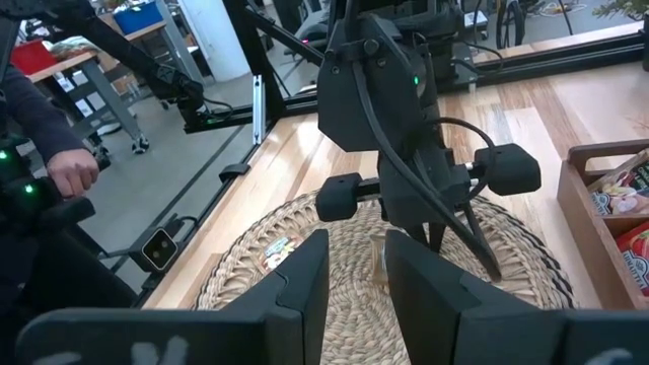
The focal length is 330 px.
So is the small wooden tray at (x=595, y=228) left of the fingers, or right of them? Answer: Right.
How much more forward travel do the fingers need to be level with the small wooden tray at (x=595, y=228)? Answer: 14.2 cm.
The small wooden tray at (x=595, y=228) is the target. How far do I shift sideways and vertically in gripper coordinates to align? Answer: Right by 21.0 cm, then down by 7.2 cm.
